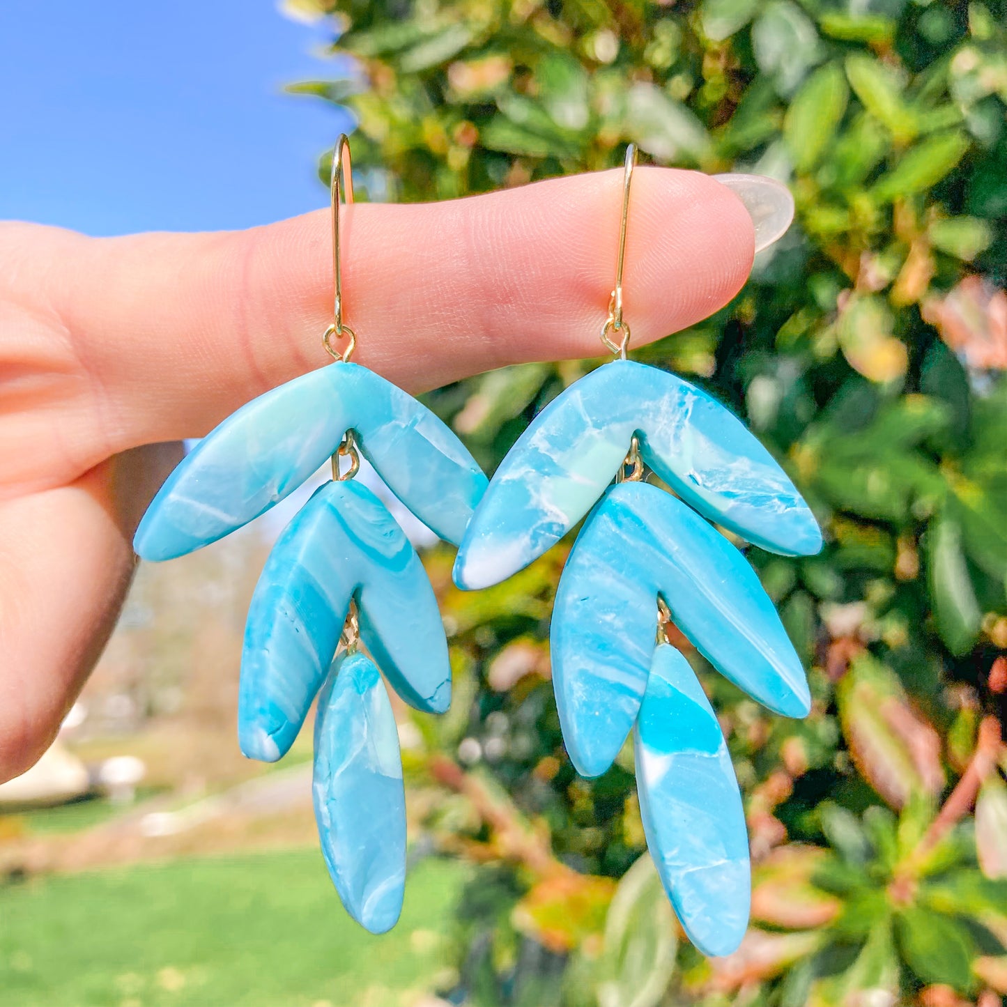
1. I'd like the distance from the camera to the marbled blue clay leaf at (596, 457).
12.4 centimetres
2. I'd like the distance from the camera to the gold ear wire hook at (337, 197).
13.3 centimetres
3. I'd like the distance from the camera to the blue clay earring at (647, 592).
12.4 centimetres
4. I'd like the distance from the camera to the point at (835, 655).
14.6 centimetres
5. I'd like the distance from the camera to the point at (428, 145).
16.0 centimetres
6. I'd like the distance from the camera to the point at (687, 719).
12.3 centimetres
